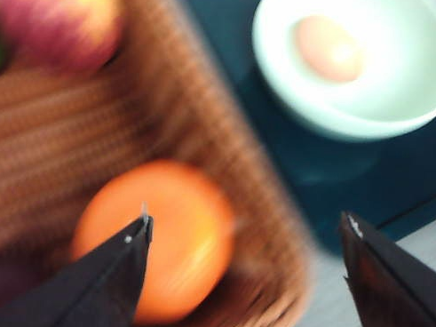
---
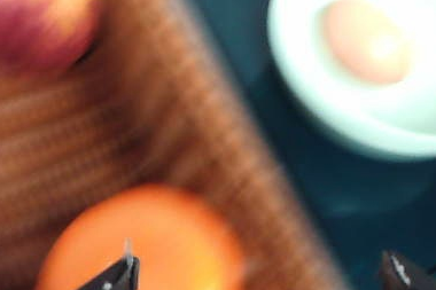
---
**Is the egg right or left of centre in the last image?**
Right.

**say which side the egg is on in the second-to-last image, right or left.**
Right.

